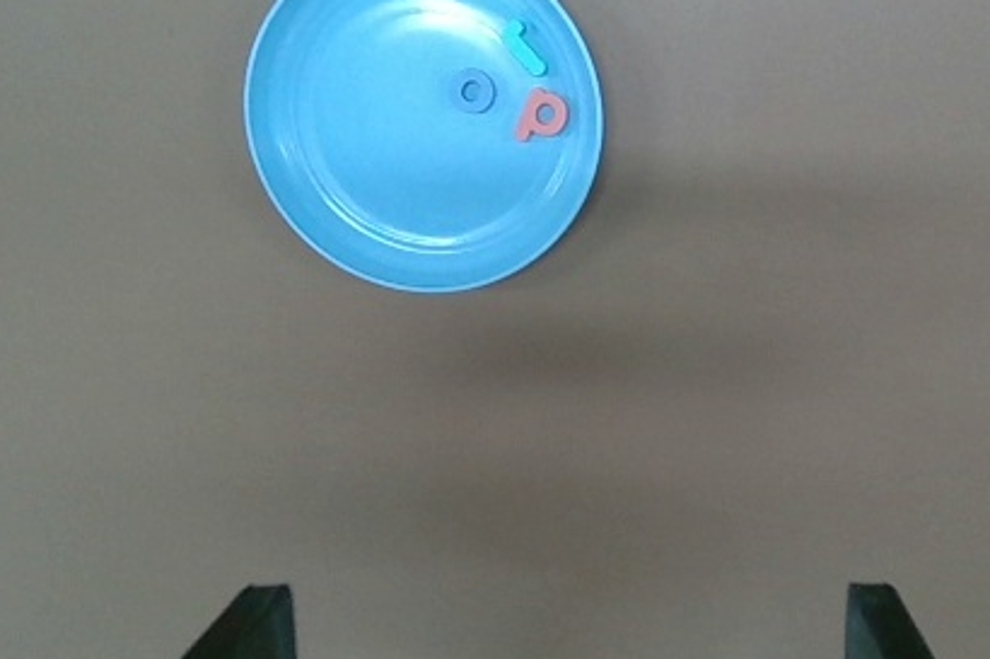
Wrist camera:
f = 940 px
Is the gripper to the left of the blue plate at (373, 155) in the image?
no
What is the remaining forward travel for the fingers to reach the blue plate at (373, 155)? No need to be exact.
about 38 centimetres
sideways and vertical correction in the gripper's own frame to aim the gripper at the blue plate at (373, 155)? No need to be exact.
14 centimetres left, 8 centimetres up
